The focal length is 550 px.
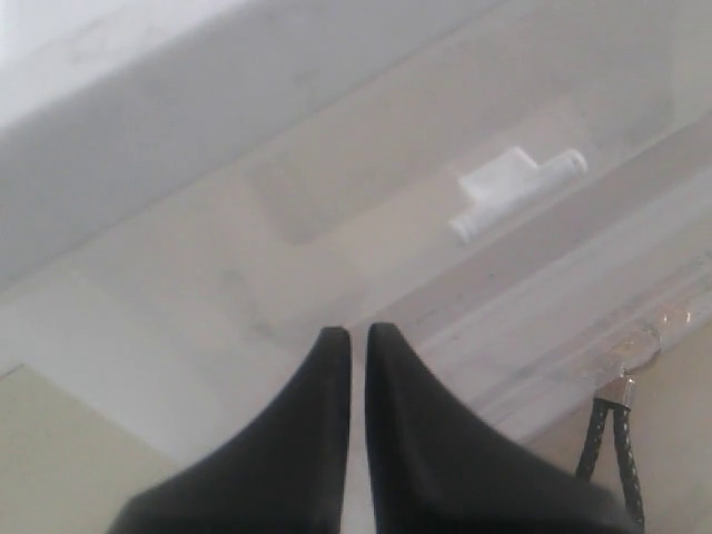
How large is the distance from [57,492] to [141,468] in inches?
2.09

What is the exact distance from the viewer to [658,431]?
0.800 feet

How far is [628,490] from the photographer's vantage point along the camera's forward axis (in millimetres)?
235

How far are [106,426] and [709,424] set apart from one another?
12.55 inches

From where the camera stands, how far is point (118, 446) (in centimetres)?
32.1

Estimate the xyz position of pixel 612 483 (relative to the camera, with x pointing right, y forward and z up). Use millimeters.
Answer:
(112, 239, -104)

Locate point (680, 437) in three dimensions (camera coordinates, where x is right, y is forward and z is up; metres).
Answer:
(0.141, 0.239, -0.085)

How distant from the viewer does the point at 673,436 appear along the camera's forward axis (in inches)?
9.47

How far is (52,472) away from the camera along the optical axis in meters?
0.323

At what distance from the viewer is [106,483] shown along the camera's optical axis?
30.8 centimetres

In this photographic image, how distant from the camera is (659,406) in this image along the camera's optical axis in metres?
0.250

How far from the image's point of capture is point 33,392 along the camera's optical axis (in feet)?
1.208

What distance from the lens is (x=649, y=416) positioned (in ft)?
0.816

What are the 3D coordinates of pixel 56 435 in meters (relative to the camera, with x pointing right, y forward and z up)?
(-0.183, 0.340, -0.118)
